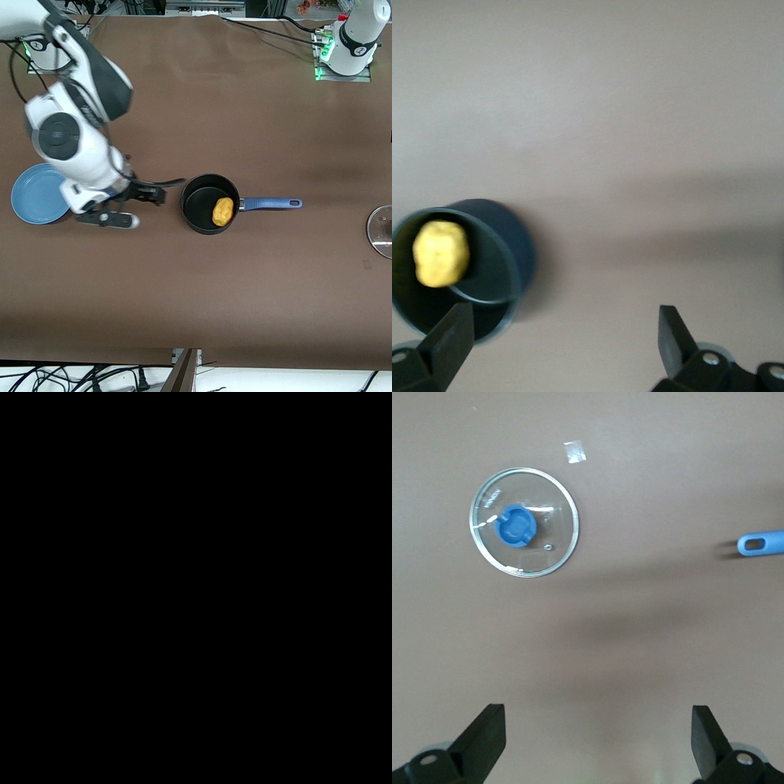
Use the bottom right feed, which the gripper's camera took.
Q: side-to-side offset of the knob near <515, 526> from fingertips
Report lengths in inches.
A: 5.6 in left
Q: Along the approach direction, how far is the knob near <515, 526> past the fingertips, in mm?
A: roughly 309 mm
